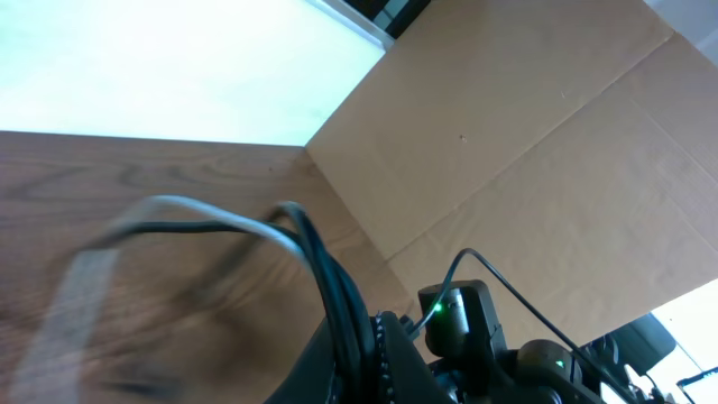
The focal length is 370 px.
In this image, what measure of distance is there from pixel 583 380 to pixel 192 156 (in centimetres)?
70.4

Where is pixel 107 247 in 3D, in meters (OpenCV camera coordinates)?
(-0.339, 0.060, 0.481)

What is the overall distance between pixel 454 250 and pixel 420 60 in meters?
0.477

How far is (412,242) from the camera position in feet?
3.133

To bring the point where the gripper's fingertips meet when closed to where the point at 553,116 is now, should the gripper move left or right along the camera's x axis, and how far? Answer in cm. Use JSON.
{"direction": "right", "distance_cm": 41.0}

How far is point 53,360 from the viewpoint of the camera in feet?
1.214

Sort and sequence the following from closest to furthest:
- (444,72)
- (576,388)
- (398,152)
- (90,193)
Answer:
(576,388) → (90,193) → (444,72) → (398,152)

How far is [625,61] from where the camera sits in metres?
0.706

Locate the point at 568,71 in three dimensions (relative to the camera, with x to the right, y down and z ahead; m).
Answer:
(0.429, -0.272, 0.751)

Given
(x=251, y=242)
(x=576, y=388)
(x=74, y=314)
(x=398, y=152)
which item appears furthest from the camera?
(x=398, y=152)

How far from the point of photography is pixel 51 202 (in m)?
0.466

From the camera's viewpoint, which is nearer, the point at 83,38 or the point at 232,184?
the point at 83,38

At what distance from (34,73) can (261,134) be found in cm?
46.9

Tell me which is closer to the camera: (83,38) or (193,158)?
(83,38)

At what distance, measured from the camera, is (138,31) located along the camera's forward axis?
0.494 m

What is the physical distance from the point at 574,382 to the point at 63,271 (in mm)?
553

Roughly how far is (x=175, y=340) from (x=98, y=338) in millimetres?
86

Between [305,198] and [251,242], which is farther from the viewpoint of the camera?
[305,198]

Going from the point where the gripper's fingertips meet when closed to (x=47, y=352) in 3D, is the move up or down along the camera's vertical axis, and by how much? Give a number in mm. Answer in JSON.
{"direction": "down", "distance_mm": 121}

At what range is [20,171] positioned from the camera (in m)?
0.465

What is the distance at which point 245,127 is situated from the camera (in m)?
0.825

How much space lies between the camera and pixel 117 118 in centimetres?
58.4

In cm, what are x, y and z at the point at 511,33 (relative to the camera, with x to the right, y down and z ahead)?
(32.7, -37.0, 79.1)

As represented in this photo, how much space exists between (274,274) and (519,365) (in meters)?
0.458

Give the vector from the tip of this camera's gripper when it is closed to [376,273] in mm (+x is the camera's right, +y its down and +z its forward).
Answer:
(38, 146, 829)

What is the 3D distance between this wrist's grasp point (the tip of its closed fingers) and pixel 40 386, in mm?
430

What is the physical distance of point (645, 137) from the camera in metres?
0.706
